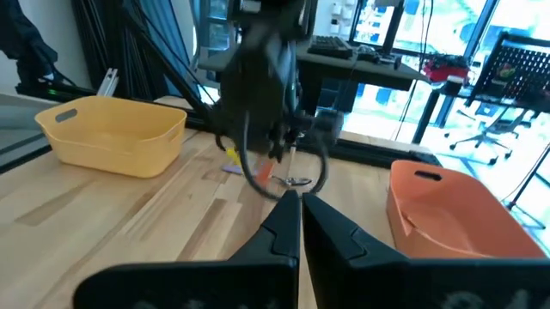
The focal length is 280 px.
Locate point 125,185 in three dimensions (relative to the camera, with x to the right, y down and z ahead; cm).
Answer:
(-24.3, 4.9, 43.6)

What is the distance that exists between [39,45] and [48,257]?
0.607m

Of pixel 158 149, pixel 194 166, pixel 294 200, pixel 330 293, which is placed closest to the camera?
pixel 330 293

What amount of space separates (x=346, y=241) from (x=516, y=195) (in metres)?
2.864

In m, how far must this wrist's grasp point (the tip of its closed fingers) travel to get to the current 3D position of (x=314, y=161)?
0.487

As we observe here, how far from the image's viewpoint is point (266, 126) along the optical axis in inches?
11.15

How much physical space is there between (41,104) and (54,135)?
0.327 metres

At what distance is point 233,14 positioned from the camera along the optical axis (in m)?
0.273

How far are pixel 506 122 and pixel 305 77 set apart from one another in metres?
2.965

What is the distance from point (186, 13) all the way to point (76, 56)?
1.152m

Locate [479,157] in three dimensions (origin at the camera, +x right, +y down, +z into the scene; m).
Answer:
(2.177, 0.029, 3.009)

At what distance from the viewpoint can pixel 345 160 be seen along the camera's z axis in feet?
2.038

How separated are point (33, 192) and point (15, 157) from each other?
12.1 centimetres

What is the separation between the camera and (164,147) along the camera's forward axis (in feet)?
1.477

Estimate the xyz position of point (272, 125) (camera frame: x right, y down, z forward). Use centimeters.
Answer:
(-0.8, -3.0, 28.5)

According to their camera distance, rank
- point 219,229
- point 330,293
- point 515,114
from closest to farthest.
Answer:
1. point 330,293
2. point 219,229
3. point 515,114

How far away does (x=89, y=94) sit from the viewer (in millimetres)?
706

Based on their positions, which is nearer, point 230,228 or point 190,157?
point 230,228

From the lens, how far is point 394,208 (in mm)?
419

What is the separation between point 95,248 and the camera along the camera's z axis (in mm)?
327

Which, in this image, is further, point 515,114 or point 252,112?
point 515,114

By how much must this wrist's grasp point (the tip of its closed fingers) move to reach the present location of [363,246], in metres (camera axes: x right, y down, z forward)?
(0.009, 0.003, -0.046)

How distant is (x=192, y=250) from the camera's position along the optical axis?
34.6cm

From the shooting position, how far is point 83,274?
296 millimetres

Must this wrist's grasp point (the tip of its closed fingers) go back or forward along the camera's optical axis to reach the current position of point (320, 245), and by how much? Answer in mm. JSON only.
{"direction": "back", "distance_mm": 33}

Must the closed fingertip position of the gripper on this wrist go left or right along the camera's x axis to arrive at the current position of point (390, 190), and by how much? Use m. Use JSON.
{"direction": "right", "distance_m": 0.168}

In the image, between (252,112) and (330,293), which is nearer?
(330,293)
